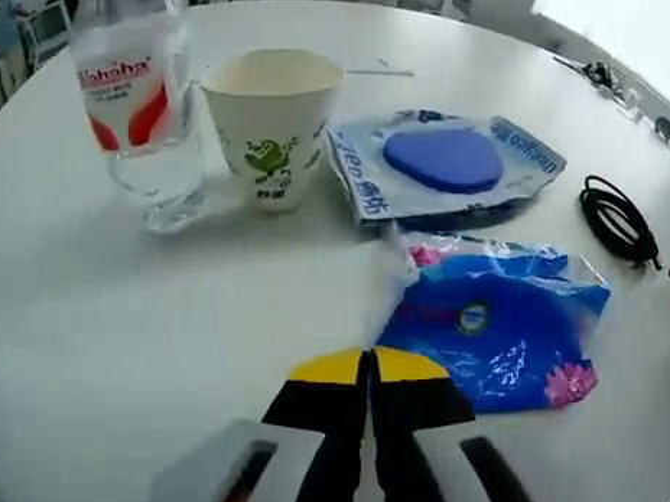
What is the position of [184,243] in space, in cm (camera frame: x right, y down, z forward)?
(-8.8, -0.2, 16.3)

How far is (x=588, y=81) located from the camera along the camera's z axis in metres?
0.710

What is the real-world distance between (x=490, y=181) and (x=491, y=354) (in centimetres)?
13.8

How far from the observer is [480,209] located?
0.622 feet

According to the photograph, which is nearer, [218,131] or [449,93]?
[218,131]

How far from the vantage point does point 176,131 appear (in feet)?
0.390

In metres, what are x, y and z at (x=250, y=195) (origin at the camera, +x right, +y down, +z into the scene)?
(-0.049, -0.031, 0.170)

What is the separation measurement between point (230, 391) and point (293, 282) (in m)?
0.065

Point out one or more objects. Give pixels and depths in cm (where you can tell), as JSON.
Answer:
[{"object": "glossy blue plastic tissue pack", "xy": [504, 325], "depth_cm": 12.8}, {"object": "white round table", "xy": [72, 305]}]

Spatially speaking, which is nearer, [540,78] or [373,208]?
[373,208]

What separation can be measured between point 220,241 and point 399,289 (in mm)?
102

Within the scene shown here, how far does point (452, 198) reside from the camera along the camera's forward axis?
19.3 cm

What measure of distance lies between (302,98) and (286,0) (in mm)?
799

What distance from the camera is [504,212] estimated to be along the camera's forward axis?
20.6cm

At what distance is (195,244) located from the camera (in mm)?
163

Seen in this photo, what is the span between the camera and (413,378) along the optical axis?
0.297 ft

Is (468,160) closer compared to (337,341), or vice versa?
(337,341)

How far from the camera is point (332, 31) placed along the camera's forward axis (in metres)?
0.438
